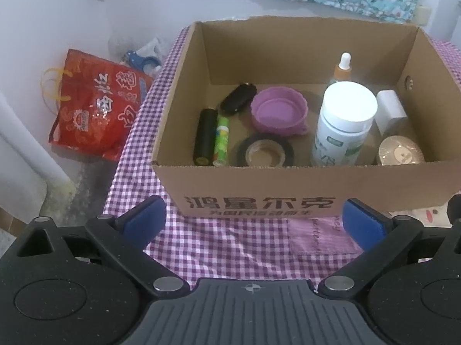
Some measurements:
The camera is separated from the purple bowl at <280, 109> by 343 millimetres.
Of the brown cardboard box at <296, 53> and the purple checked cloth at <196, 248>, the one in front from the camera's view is the purple checked cloth.
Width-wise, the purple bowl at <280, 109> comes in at 66 millimetres.
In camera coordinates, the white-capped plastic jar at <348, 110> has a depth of 232 millimetres.
